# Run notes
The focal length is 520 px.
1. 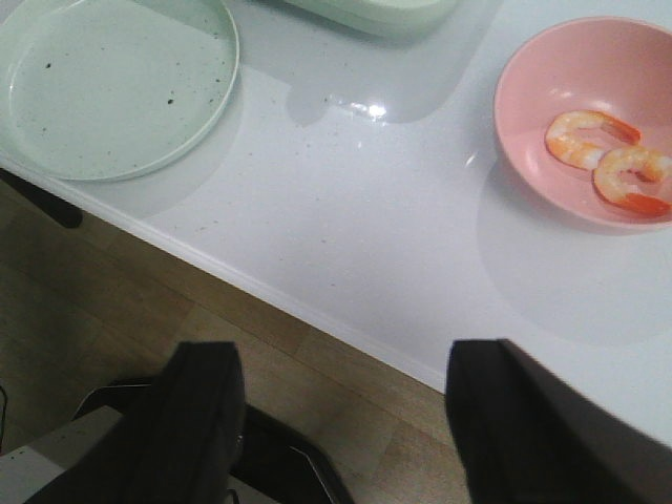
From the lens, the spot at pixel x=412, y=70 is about 373 mm away.
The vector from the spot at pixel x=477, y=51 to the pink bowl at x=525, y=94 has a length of 73 mm.
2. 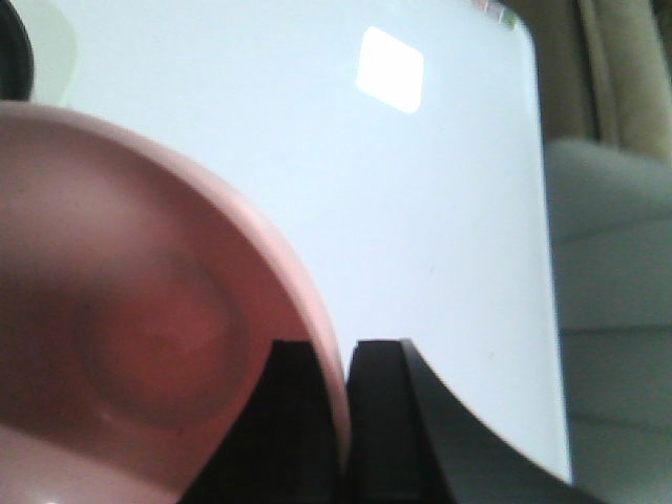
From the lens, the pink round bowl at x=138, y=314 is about 162 mm away.
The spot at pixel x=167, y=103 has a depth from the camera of 416 mm.
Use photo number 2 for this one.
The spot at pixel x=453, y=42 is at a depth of 653 mm.
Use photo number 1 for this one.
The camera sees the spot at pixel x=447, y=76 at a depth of 369 mm.
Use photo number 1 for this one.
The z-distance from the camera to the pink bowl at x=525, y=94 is 320 mm.
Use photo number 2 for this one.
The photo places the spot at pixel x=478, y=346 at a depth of 517 mm.
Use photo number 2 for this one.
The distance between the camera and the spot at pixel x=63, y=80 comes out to 321 mm.
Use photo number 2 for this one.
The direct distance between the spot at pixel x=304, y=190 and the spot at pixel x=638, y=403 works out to 443 mm.
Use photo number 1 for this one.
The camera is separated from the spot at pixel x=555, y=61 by 318 mm.
